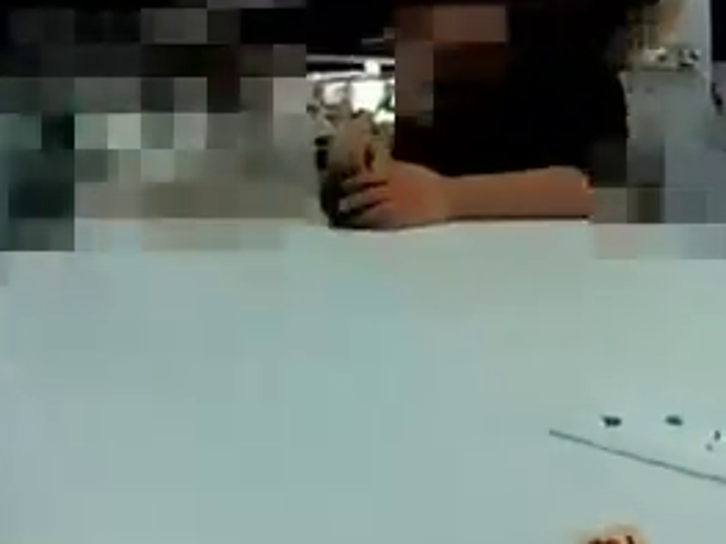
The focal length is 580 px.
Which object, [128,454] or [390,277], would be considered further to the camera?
[390,277]

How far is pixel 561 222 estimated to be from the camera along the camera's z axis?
81.4cm

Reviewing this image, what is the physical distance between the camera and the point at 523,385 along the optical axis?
329 mm

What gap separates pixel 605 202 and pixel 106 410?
0.74 meters

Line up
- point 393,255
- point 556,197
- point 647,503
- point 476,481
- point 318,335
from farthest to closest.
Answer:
1. point 556,197
2. point 393,255
3. point 318,335
4. point 476,481
5. point 647,503

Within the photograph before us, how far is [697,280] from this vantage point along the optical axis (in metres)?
0.50

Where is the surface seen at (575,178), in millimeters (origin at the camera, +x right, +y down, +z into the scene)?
(307, -146, 814)

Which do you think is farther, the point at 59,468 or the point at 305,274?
the point at 305,274

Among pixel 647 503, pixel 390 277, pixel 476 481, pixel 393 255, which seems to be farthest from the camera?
pixel 393 255

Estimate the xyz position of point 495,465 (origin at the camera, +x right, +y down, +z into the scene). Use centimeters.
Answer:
(6.0, 8.9, 25.3)

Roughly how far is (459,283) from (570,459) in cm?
30.4

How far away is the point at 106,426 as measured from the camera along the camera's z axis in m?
0.33

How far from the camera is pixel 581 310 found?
44.3cm

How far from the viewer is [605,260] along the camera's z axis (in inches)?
23.15

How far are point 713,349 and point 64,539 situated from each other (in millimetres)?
411

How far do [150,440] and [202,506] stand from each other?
0.268 ft

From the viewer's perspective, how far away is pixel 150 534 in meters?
0.23

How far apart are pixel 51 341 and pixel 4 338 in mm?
91

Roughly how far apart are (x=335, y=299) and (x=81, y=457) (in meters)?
0.28

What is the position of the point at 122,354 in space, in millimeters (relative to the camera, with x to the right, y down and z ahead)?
(-201, 61, 451)

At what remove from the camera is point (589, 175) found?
32.88 inches

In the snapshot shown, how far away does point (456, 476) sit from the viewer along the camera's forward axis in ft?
0.81

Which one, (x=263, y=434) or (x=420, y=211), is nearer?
(x=263, y=434)
